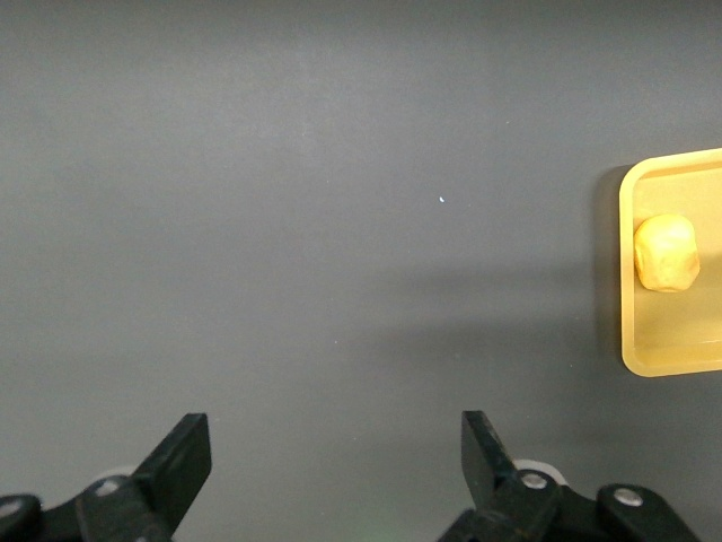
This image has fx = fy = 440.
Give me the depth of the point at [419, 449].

601 mm.

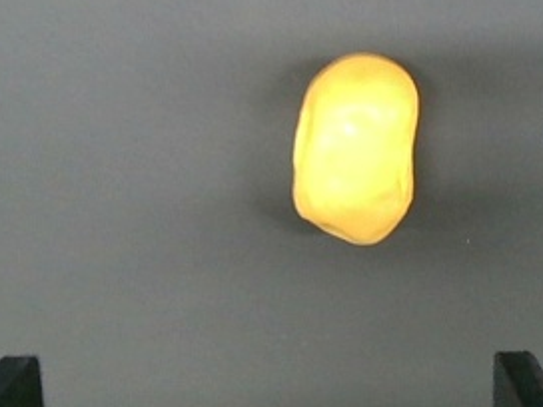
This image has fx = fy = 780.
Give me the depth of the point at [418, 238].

419 mm.

